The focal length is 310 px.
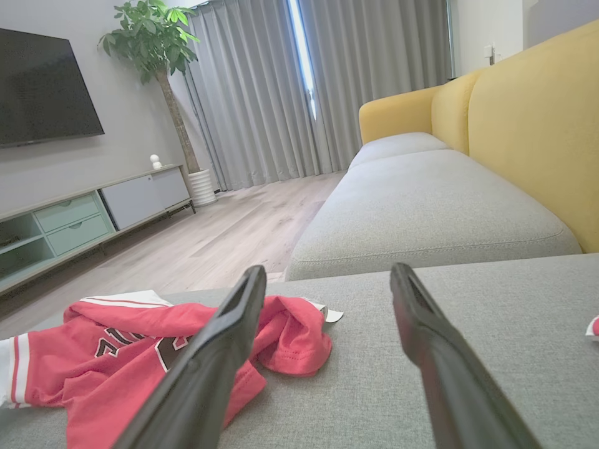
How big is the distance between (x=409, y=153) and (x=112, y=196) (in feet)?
6.766

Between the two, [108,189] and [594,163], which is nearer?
[594,163]

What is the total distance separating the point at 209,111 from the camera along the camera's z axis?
12.951 feet

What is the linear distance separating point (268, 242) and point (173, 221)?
1.665m

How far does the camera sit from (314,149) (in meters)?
3.774

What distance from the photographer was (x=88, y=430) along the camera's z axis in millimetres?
249

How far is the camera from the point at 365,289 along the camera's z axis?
1.245ft

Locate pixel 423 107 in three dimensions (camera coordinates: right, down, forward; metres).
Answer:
(1.012, -0.951, 2.493)

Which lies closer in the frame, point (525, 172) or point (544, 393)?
point (544, 393)

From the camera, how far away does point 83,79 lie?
8.357 feet

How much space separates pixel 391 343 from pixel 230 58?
4.050 metres

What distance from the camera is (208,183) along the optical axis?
3.475 meters

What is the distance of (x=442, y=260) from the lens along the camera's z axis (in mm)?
528

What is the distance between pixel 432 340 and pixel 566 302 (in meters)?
0.301

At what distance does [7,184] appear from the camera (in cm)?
204.9

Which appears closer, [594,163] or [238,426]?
[238,426]

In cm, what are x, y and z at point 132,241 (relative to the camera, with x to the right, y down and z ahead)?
(-138.3, 14.7, 265.1)
